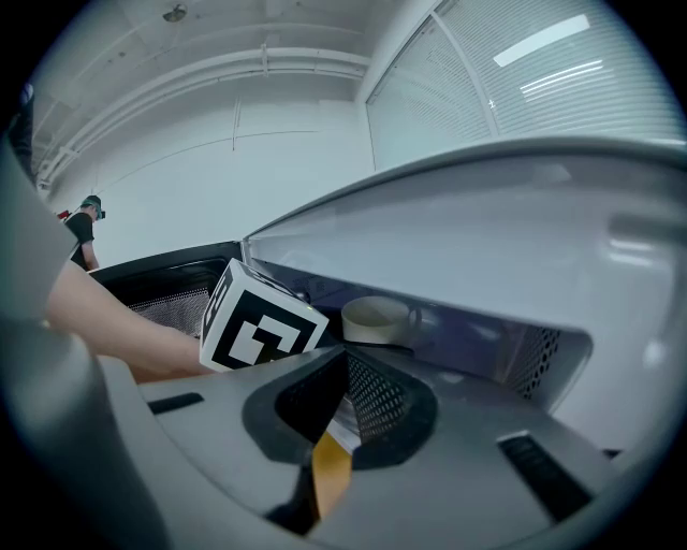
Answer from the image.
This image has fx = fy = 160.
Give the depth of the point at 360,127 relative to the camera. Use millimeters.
Approximately 1438 mm
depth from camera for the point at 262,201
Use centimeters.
Approximately 145.2 cm
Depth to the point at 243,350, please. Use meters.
Approximately 0.083 m
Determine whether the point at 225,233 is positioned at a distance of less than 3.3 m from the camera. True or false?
True
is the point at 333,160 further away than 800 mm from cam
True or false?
True
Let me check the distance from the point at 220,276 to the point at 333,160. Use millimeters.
Approximately 1799 mm
